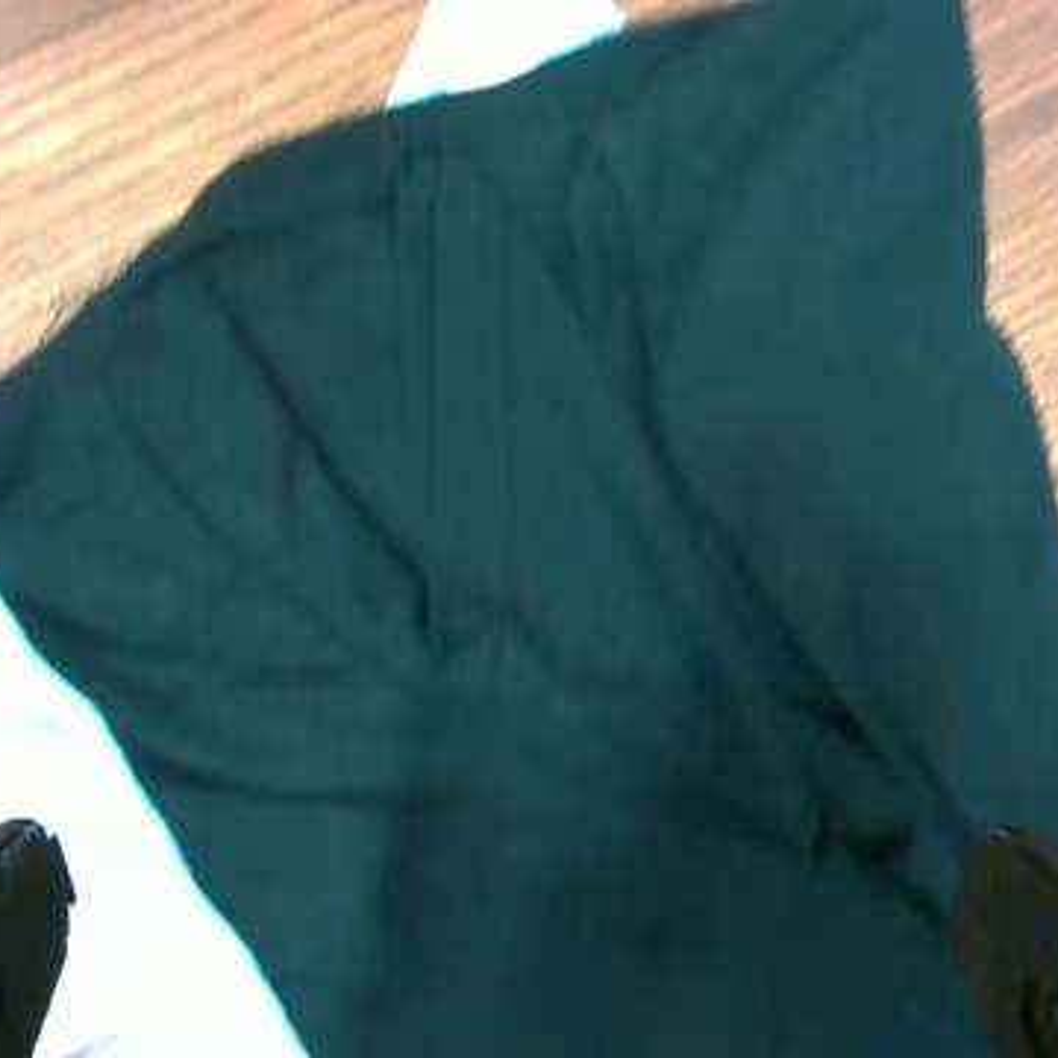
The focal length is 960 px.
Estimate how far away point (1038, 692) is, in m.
0.217
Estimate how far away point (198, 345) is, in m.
0.240
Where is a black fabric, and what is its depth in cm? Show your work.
Location: (501, 501)
Endpoints: (110, 724), (1046, 479)
Apparent size = sqrt((1046 - 110)^2 + (724 - 479)^2) = 968 px
Actual size: about 23.1 cm
Depth = focal length * actual size / apparent size = 960 * 23.1 / 968 = 22.9 cm
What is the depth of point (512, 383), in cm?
23.6
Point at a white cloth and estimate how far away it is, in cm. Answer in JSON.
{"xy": [160, 994], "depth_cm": 21.7}
